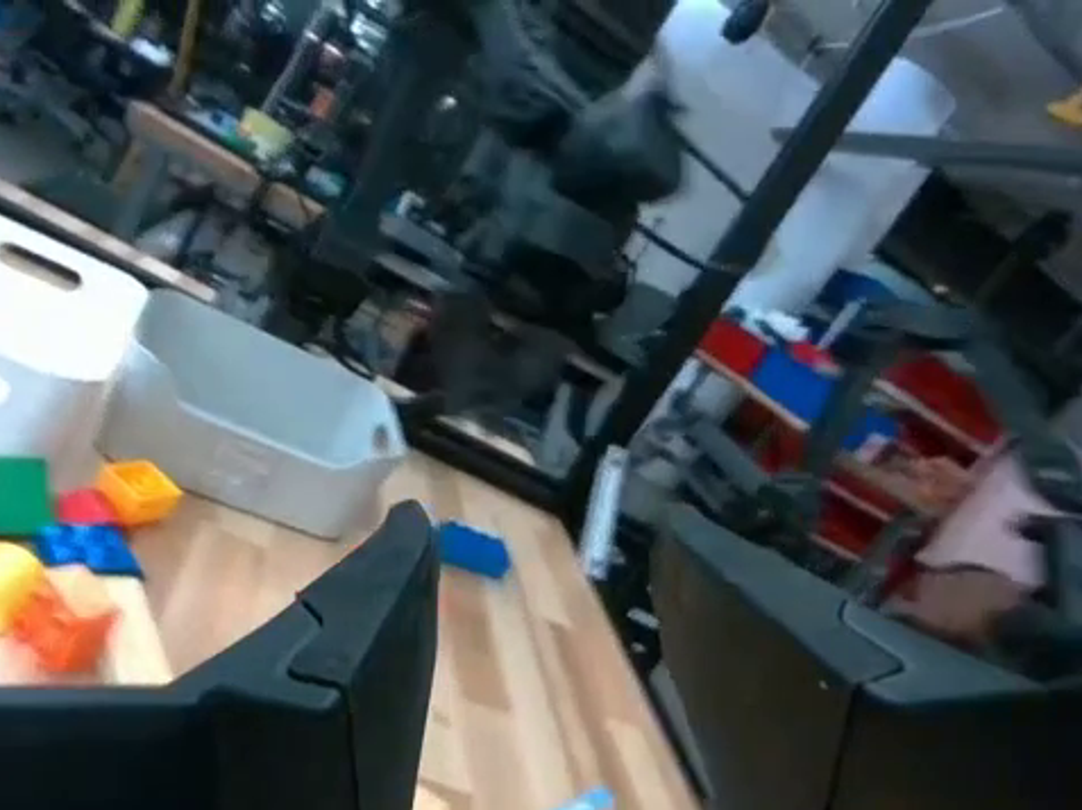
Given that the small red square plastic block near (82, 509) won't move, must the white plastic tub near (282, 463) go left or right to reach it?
left

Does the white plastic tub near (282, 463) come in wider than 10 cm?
yes

